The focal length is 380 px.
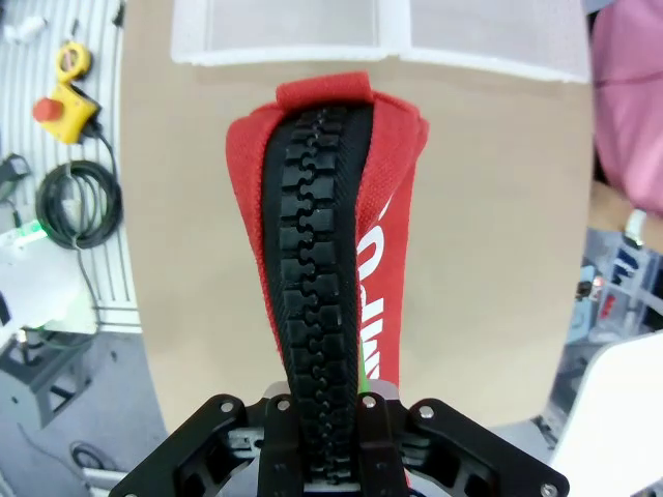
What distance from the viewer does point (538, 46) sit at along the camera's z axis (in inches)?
14.24

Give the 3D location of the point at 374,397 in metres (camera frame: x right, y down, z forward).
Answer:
(0.013, 0.042, 0.105)

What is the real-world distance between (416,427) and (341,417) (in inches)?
0.89

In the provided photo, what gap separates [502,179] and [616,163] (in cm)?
24.0

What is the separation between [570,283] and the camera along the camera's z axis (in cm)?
45.2

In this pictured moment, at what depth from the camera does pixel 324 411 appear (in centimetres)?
8.9

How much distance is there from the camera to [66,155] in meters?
0.50

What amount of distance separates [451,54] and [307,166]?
11.88 inches

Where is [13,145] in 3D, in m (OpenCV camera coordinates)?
(-0.579, -0.201, 0.486)

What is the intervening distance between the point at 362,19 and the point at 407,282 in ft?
1.01

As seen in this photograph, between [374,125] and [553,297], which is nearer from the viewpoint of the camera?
[374,125]

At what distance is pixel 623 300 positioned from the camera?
142.9cm

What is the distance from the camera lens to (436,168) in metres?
0.40

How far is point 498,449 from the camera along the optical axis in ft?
0.27

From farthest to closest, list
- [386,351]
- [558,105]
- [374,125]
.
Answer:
[558,105] → [386,351] → [374,125]

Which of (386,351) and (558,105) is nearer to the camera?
(386,351)

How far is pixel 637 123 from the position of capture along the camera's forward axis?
0.38m
